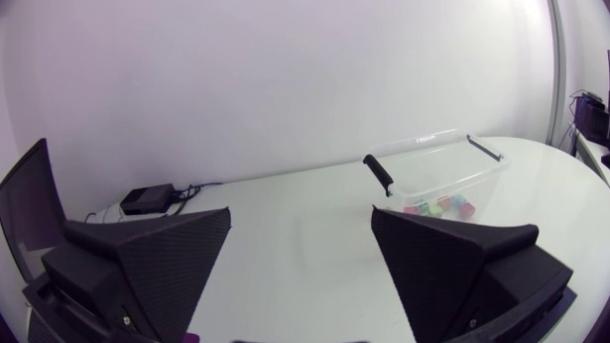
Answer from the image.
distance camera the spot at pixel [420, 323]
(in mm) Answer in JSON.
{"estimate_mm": 60}
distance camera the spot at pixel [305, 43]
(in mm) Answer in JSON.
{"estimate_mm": 577}
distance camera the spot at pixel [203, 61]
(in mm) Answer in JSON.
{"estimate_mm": 582}
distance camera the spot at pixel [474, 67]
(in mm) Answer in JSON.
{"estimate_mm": 613}
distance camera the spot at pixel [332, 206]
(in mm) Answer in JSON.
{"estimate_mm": 589}
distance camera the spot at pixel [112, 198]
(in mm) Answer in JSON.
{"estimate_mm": 817}
